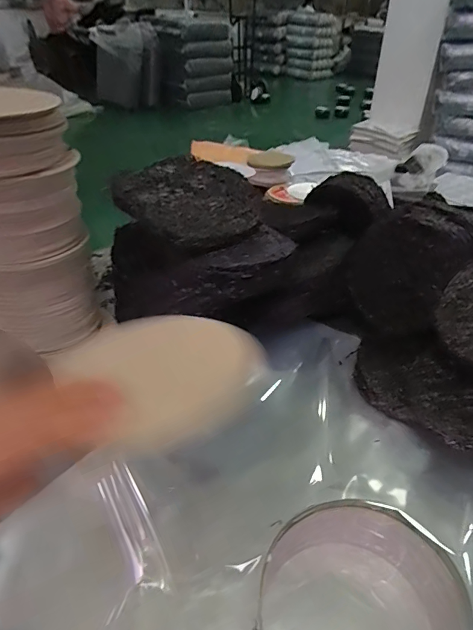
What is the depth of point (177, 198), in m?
0.59
